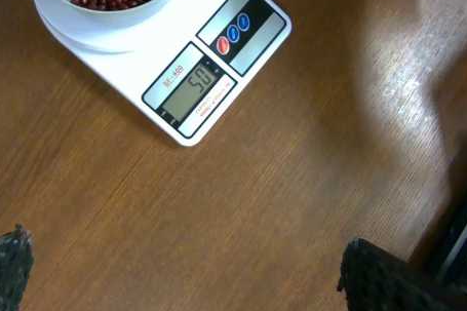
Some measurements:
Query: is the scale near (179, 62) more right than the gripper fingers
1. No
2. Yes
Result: 1. No
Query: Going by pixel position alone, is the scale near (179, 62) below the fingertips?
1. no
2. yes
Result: 1. no
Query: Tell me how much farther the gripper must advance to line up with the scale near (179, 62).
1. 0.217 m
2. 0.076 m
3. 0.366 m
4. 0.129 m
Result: 1. 0.217 m
